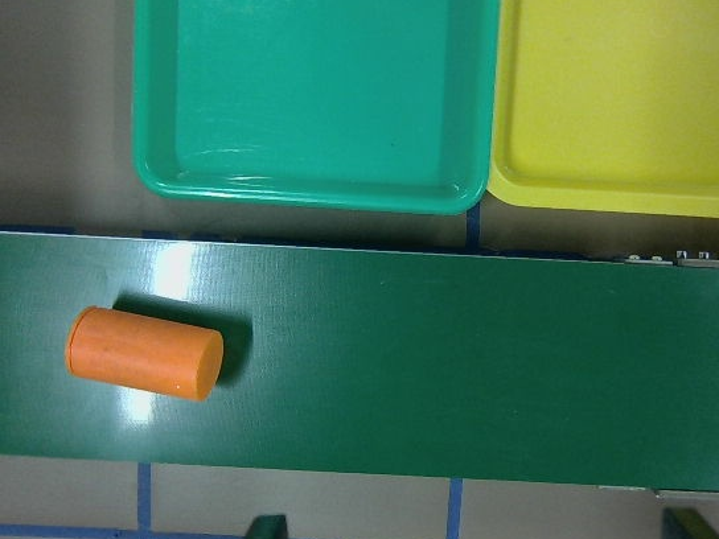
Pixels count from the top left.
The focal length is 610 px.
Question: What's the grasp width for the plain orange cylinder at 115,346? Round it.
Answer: I'd say 2 inches.

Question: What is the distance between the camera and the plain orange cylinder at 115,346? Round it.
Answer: The plain orange cylinder at 115,346 sits about 15 inches away.

